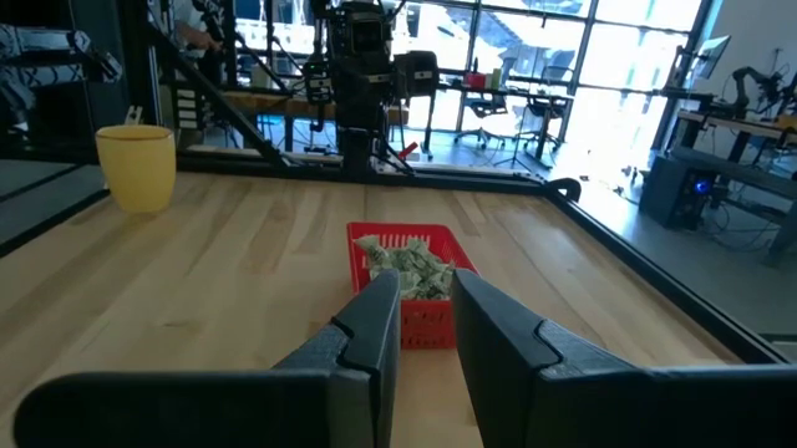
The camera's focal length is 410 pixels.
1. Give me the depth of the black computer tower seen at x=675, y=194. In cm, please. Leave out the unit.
299
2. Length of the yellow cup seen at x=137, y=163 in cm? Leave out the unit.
12
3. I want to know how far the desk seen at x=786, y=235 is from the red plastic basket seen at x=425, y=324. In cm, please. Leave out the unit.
335
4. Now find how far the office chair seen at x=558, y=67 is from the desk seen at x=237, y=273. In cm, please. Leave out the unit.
468
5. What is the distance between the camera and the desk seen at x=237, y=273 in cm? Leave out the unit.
42
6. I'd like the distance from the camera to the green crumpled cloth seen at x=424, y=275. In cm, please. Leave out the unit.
36
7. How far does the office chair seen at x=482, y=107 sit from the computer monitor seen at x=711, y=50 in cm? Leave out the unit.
192
